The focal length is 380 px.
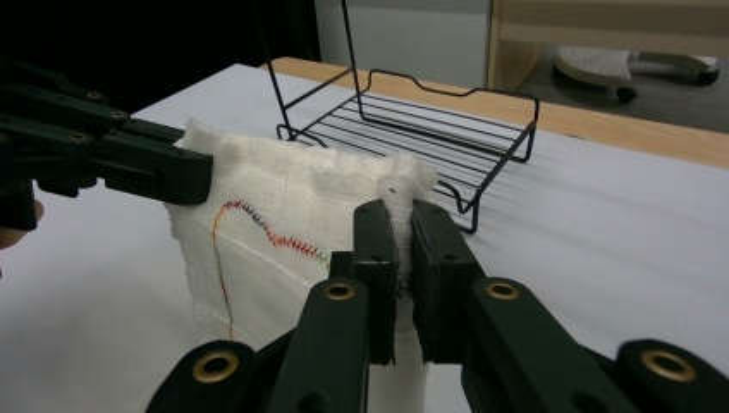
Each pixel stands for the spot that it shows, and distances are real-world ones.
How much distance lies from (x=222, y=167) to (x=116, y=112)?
0.056 metres

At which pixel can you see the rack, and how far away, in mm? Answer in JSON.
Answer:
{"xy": [422, 121], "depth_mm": 427}

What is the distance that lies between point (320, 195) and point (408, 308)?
0.049 meters

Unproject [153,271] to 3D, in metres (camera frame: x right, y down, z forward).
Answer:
(-0.173, 0.054, 0.307)

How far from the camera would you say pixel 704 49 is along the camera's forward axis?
105.3 cm

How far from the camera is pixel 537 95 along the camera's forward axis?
1.658m

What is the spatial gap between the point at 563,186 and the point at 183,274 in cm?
32.0

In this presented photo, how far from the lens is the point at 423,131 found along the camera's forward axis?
0.409 meters

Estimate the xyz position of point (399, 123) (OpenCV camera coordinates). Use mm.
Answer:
(41, -96, 432)

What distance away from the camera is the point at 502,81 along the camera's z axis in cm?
156.5

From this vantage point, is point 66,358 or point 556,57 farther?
point 556,57

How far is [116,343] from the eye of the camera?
25.8cm

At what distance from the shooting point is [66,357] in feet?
0.836

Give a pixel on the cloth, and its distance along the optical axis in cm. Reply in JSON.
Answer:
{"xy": [275, 214], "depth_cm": 13.8}

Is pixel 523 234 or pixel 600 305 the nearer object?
pixel 600 305

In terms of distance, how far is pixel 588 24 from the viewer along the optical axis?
119.0 centimetres

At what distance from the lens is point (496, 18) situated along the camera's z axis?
134.6 centimetres

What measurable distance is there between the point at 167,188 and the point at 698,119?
5.888 feet

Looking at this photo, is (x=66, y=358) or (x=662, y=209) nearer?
(x=66, y=358)
